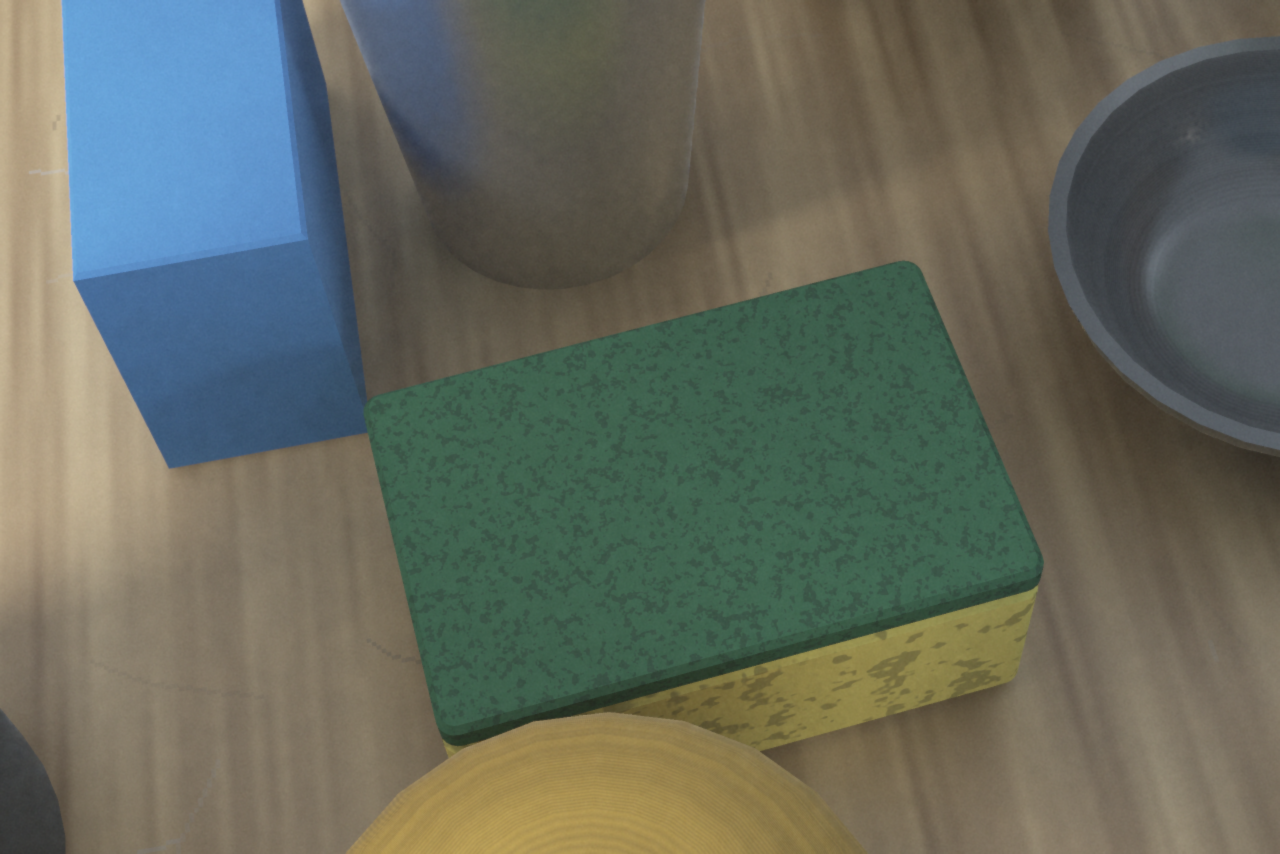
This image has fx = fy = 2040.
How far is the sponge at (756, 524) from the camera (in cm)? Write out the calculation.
True span ~ 9.0 cm
Edges: (410, 613), (1002, 461)
Span in pixels = sqrt((1002 - 410)**2 + (613 - 461)**2) = 611 px
Depth = focal length * true span / span in pixels = 2040 * 9.0 / 611 = 30.0 cm
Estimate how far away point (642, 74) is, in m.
0.324
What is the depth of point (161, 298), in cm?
31.4
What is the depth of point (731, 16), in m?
0.403
